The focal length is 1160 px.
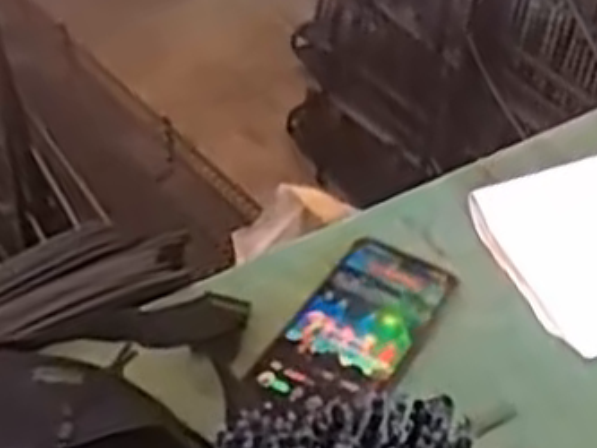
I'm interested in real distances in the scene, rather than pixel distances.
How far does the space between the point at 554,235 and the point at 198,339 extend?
0.833 feet

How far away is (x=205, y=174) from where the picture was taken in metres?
1.342

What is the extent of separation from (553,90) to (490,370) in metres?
0.675

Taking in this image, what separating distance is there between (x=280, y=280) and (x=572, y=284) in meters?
0.189

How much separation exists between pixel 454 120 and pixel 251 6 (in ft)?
1.325

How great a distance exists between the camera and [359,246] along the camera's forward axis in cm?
76.1

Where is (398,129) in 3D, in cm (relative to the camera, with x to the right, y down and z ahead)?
(13.6, -12.7, 155.6)

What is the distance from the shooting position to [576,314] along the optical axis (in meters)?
0.734

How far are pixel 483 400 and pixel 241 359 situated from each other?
0.141 metres

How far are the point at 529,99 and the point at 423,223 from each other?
22.84 inches

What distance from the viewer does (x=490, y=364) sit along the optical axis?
694 millimetres

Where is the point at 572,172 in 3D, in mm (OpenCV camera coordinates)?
(194, -36, 807)

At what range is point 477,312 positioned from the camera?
735 millimetres

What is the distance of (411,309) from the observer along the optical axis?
0.716m

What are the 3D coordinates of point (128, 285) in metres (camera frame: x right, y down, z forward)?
(-0.100, 0.036, 0.713)

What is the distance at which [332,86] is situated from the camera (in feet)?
5.458

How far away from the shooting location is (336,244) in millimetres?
774

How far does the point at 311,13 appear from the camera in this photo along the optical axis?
1.628 meters
